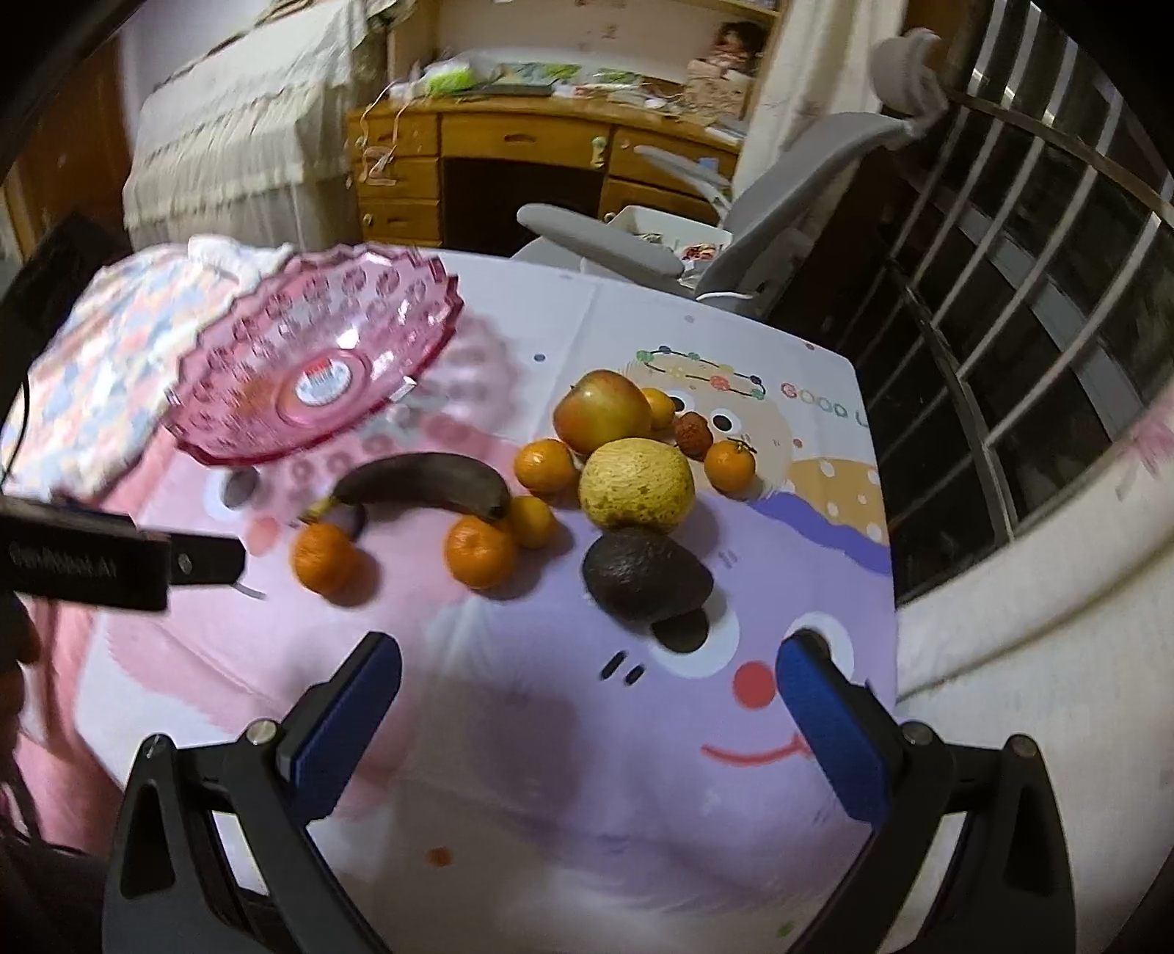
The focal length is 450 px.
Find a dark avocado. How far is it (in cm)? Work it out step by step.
Location: (642, 577)
Endpoints: (592, 544), (691, 610)
Size in pixels = sqrt((691 - 592)^2 + (610 - 544)^2) = 119 px
Physical size ≈ 7.0 cm
Distance = focal length * physical size / size in pixels = 450 * 7.0 / 119 = 26.5 cm
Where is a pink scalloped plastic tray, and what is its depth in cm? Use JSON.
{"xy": [332, 339], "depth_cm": 37.0}
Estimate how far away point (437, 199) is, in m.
1.07
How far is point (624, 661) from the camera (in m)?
0.27
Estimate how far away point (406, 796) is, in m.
0.21
